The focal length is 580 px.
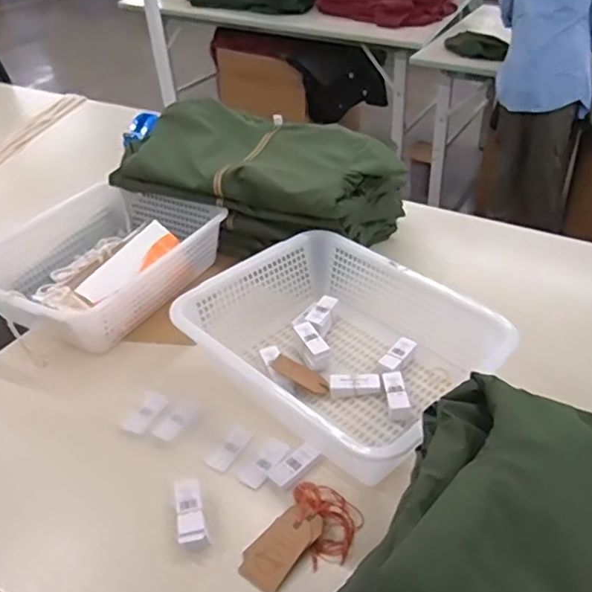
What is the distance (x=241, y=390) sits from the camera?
97.0 centimetres

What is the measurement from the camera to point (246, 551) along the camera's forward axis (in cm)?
73.6

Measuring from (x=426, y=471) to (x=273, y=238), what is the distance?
0.72 metres

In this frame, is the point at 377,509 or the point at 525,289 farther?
the point at 525,289

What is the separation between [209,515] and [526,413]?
456 millimetres

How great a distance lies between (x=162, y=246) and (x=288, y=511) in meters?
0.58

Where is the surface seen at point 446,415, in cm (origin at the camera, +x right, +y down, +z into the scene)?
(16.9, 13.3, 62.9)

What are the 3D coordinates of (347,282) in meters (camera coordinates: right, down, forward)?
(0.100, -0.025, 1.106)

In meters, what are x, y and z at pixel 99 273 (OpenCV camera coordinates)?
(-0.341, -0.037, 1.059)

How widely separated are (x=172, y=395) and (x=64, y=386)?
0.624 feet

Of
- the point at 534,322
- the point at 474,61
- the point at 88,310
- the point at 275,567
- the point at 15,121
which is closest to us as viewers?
the point at 275,567

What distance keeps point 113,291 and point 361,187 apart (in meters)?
0.51

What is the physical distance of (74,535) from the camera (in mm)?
776

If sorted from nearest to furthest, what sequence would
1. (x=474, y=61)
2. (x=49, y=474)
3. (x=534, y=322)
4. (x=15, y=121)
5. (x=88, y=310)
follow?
(x=49, y=474), (x=88, y=310), (x=534, y=322), (x=15, y=121), (x=474, y=61)

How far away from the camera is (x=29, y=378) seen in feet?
3.35

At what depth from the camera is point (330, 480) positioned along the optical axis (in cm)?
82.5

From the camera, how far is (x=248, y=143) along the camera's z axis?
4.317ft

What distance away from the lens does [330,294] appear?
1.13 m

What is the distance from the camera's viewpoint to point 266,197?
114.1 centimetres

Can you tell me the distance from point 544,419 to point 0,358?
905mm

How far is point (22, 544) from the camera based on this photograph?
76.4 centimetres

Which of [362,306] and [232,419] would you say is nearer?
[232,419]

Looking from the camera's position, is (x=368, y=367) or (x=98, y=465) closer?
(x=98, y=465)
